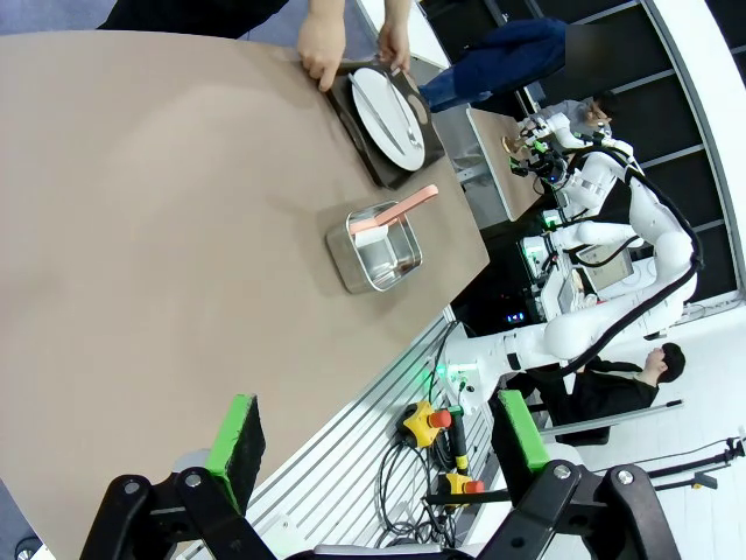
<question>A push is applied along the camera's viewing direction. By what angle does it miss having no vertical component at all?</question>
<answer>Approx. 35 deg.</answer>
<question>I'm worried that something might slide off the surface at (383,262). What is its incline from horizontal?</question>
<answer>Approx. 3 deg.</answer>
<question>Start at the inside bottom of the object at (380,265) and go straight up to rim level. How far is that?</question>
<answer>Approx. 5 cm.</answer>
